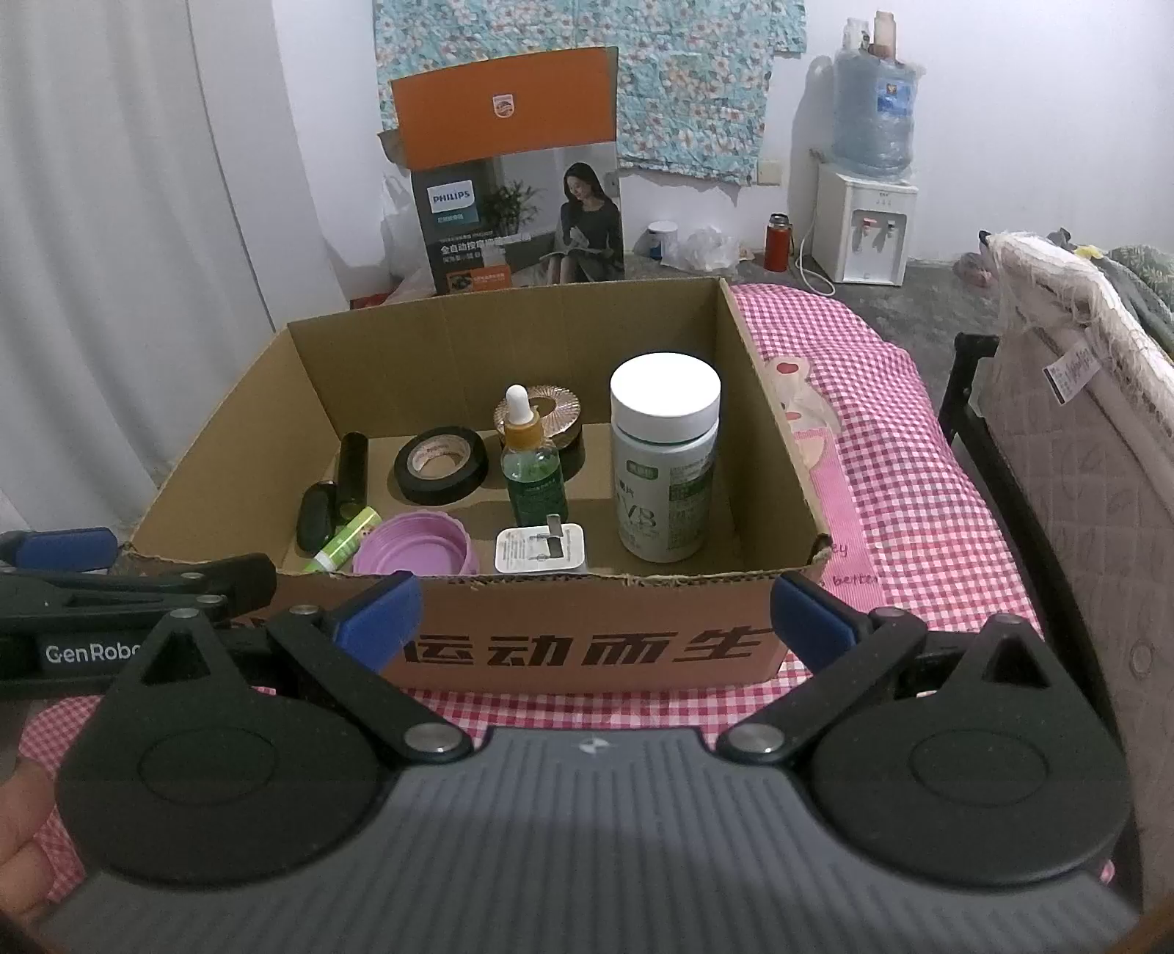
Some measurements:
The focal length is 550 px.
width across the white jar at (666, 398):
4.6cm
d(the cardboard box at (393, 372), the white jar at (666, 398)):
22.8cm
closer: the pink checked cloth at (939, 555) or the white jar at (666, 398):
the white jar
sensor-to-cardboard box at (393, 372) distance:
37.1cm
